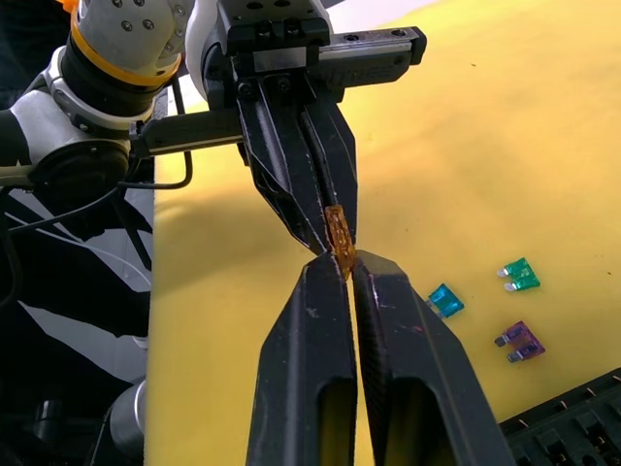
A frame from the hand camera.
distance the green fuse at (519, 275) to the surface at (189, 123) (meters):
0.193
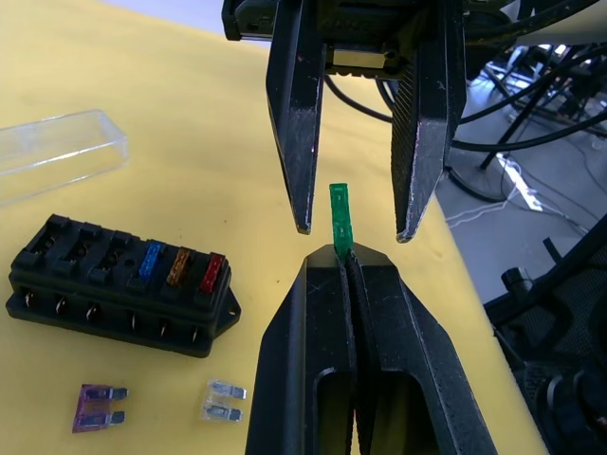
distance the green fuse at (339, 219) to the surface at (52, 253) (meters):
0.147
